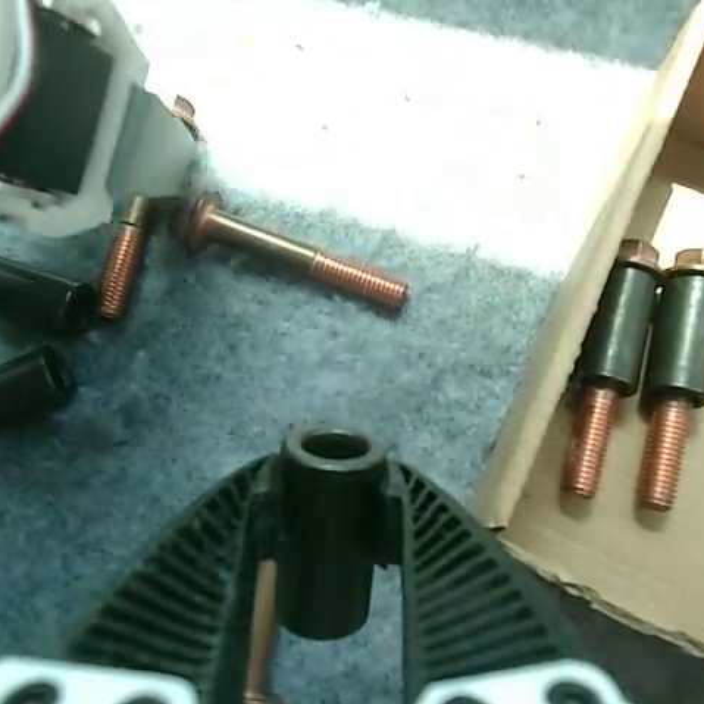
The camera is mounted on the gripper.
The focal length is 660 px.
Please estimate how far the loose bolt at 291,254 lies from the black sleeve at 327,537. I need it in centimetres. Roughly 10.8 centimetres in a straight line.
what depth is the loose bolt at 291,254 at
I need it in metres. It's roughly 0.200 metres from the lens.
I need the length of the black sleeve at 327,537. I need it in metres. 0.037 metres.
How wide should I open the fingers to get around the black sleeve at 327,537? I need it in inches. About 0.8 inches across.
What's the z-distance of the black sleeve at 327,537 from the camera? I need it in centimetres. It's roughly 11.2 centimetres from the lens.
